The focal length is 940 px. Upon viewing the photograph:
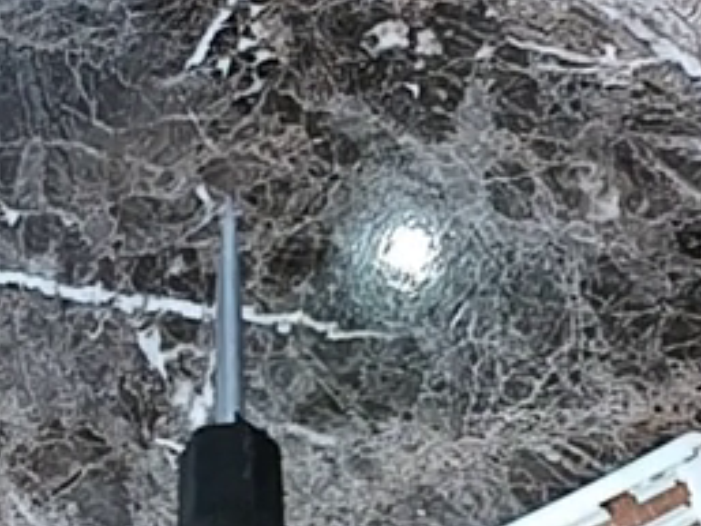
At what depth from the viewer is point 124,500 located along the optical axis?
0.988 feet

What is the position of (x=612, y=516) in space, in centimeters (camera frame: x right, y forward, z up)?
(6.6, 22.0, -6.2)

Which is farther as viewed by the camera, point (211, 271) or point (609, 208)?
point (211, 271)

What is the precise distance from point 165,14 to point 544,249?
0.177 meters

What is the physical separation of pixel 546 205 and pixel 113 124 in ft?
0.561

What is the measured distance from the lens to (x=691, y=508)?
212mm

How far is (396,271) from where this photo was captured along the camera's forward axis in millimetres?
279

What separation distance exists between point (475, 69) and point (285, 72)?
6.9 cm

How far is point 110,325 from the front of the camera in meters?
0.322

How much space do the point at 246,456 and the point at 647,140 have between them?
0.601 feet

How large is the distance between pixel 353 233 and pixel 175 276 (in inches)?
2.63

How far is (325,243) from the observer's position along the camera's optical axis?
29.1 cm

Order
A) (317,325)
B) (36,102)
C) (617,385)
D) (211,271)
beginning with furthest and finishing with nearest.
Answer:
1. (36,102)
2. (211,271)
3. (317,325)
4. (617,385)

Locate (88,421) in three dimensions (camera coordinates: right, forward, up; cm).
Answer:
(-9.1, 31.5, -5.6)

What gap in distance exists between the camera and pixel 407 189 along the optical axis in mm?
284

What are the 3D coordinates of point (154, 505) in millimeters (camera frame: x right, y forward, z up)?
(-64, 296, -80)

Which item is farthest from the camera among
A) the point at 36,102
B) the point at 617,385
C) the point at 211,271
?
the point at 36,102

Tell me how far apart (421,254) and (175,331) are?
89mm

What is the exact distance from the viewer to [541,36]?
0.276m

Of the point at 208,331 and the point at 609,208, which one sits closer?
the point at 609,208

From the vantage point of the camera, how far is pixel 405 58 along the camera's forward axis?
295mm

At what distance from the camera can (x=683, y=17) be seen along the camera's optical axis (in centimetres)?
25.7

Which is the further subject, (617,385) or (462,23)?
(462,23)
